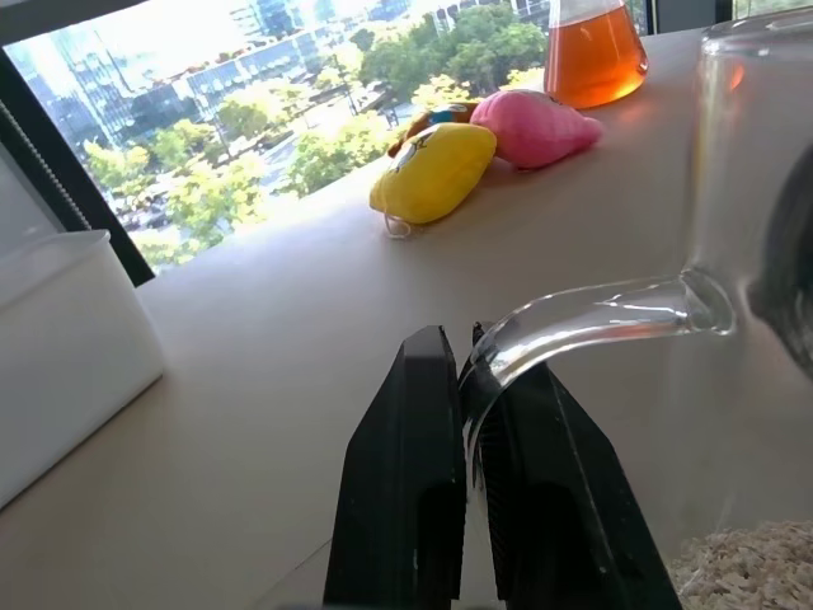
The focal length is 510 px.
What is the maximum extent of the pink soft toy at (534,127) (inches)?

That's around 3.1in.

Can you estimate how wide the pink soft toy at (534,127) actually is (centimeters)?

Approximately 5.5cm.

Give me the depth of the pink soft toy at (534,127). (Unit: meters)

Roughly 0.371m from the viewpoint.

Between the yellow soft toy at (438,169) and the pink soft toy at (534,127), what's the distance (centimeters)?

Close to 7.9cm.

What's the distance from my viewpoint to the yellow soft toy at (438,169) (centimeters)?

It's roughly 35.8cm from the lens.

